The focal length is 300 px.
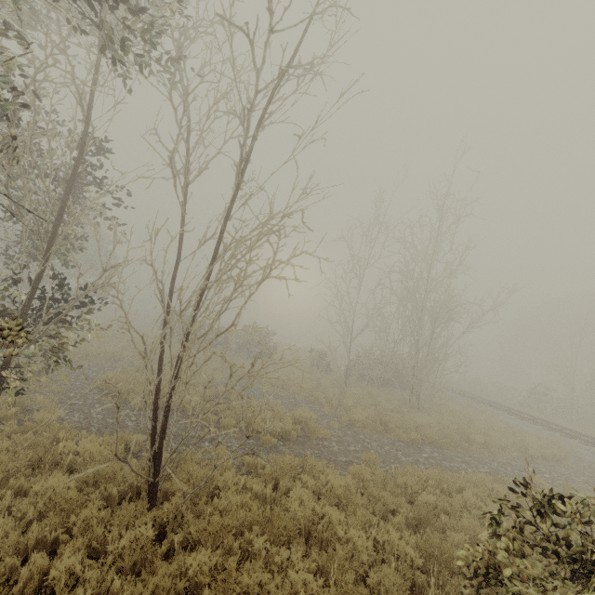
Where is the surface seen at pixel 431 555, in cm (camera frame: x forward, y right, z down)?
(518, 234, 449)

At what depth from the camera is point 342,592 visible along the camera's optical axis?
4379 mm

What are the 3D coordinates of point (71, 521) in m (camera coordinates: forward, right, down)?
(4.44, -3.38, 3.34)

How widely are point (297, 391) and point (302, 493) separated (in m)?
11.5

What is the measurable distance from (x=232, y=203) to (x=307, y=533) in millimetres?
6560

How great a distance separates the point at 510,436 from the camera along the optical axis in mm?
15422

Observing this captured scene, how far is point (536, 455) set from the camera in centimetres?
1344

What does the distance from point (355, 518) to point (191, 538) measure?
9.72 ft

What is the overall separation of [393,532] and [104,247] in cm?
3167

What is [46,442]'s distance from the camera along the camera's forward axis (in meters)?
6.73

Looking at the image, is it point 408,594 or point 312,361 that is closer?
point 408,594

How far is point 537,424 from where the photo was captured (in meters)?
18.6

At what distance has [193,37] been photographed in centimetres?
818

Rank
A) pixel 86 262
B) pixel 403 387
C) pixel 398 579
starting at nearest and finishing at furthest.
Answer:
1. pixel 398 579
2. pixel 403 387
3. pixel 86 262

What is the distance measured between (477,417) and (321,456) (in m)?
14.1

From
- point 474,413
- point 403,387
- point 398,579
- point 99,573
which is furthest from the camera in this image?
point 403,387

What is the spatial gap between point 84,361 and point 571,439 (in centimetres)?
2714

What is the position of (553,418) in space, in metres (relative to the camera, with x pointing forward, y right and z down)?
(23.73, 20.43, 9.68)

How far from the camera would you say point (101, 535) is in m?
4.62

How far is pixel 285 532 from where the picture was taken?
197 inches

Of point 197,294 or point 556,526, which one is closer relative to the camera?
point 556,526

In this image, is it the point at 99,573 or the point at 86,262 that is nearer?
the point at 99,573

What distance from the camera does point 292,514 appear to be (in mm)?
5809
